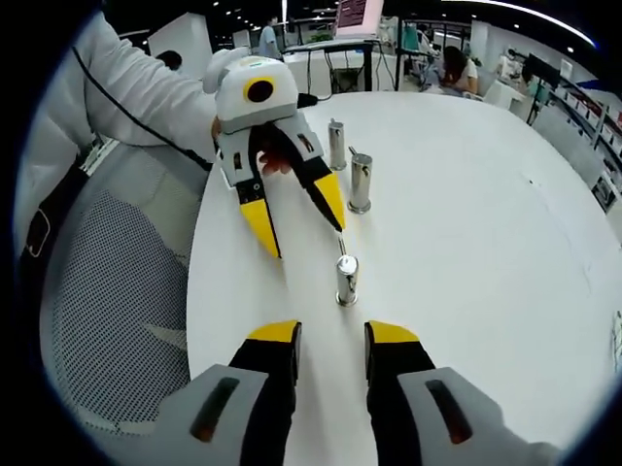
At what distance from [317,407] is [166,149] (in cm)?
39.5

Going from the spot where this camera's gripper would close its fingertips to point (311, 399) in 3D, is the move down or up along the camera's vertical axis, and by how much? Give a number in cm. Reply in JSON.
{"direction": "down", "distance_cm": 6.4}

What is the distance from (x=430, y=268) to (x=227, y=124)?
0.230 metres

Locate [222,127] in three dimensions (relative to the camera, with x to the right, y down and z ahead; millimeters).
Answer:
(-94, -99, 156)

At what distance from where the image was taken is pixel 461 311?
145mm

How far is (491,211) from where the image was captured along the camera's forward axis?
0.208m

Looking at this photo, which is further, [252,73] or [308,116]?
[308,116]

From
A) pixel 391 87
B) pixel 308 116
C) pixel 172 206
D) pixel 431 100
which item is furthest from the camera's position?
pixel 391 87

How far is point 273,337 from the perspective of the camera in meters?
0.089

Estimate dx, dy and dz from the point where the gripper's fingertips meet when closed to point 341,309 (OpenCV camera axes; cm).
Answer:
(1.1, 0.1, 3.7)

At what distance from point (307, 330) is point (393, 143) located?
307 mm

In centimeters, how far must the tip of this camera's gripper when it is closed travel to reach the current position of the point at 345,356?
3.8

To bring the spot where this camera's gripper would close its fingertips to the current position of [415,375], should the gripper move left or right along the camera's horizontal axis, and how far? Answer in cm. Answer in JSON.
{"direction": "right", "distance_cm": 2.9}

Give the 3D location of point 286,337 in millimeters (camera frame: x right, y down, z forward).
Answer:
(-18, 50, 90)

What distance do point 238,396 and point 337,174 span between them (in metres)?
0.261

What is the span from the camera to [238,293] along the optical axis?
0.584 feet

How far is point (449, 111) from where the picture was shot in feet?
1.389

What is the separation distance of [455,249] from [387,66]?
2.103 meters

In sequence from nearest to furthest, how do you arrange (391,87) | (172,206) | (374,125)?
(172,206), (374,125), (391,87)

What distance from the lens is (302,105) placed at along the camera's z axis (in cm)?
44.0

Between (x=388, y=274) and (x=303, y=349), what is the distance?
98 mm

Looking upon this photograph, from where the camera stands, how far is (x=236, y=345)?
0.486ft

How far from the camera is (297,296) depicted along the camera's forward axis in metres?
0.173

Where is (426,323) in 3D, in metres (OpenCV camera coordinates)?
(0.086, 0.075, 0.145)

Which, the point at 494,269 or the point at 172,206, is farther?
the point at 172,206

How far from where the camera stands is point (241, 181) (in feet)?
0.513
